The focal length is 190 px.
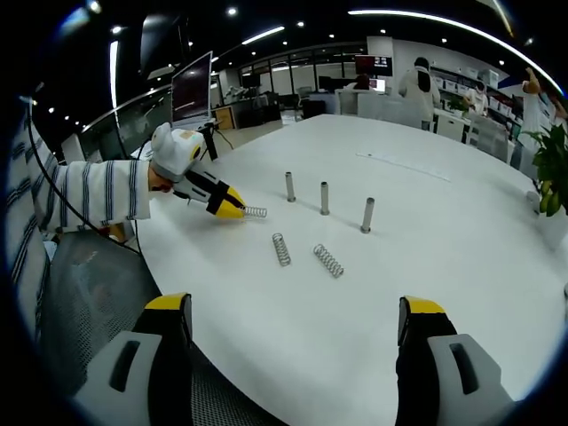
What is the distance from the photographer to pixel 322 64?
4.110 meters

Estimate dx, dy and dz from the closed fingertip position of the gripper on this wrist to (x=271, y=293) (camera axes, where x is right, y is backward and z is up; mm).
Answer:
(-29, -94, -34)

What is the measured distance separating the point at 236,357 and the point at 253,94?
226.31 inches

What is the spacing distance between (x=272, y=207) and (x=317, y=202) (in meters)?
0.086

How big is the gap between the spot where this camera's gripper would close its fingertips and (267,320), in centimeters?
9.3

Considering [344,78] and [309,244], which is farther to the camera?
[344,78]

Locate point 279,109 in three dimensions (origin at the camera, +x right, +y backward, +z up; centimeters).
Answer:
(-34.0, -459.3, 295.6)

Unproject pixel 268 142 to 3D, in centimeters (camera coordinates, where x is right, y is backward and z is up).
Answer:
(-9.0, -69.7, 29.2)

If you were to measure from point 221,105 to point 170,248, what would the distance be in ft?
19.288

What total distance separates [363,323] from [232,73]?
266.09 inches

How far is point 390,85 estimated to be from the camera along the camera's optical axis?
232.6 centimetres

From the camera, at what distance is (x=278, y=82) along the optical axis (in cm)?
471.3

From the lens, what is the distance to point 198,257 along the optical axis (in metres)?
0.276

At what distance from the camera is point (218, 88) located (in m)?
4.549

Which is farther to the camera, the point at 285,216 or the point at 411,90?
the point at 411,90

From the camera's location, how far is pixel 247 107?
4333 millimetres

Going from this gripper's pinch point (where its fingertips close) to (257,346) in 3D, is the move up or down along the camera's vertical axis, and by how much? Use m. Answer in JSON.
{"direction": "down", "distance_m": 0.079}

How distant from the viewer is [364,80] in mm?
1598

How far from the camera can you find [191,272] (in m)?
0.254

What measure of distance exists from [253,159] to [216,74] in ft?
20.411

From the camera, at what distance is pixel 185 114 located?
0.559 m

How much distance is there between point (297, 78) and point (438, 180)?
228.90 inches

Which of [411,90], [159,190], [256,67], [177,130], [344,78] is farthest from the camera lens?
[256,67]

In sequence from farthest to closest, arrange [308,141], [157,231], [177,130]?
1. [308,141]
2. [157,231]
3. [177,130]

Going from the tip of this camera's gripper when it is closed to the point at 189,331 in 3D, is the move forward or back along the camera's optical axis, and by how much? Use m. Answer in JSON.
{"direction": "back", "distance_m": 0.048}

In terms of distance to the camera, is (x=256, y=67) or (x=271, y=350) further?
(x=256, y=67)

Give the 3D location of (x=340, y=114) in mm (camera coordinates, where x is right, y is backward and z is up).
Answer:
(561, -1880, 1178)
